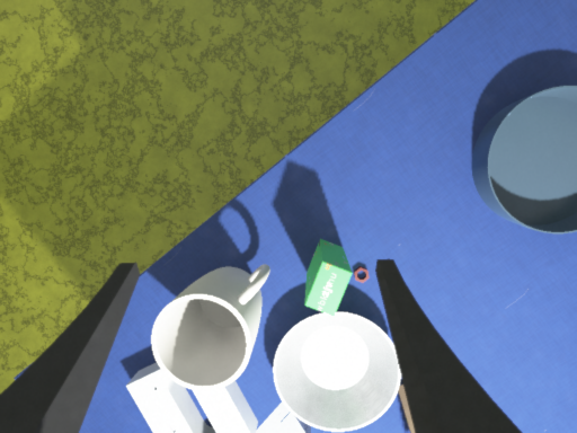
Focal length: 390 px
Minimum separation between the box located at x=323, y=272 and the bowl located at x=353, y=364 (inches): 0.9 in
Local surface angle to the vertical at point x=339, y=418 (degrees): 36°
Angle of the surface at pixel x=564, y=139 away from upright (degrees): 90°
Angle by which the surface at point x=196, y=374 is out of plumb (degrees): 0°
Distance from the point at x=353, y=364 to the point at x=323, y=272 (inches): 7.1 in
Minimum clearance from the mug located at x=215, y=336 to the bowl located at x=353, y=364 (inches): 1.2 in
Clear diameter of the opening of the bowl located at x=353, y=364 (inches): 5.4 in
